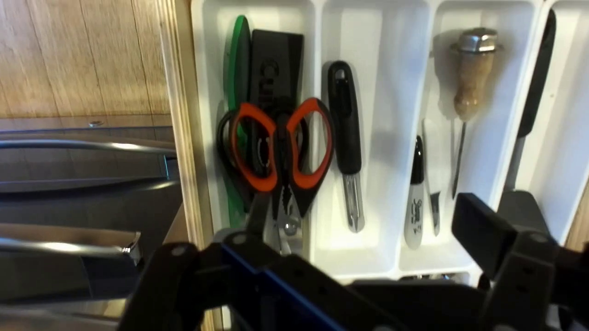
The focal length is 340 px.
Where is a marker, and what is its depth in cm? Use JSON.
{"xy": [414, 212], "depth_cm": 36.6}
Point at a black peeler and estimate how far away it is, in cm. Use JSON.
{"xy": [347, 124], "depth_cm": 32.5}
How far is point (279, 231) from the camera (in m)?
0.32
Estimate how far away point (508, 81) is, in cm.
31.1
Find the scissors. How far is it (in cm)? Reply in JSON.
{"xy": [307, 180], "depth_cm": 30.2}
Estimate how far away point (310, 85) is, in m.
0.30
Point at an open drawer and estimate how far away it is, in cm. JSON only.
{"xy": [176, 92], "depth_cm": 23.6}
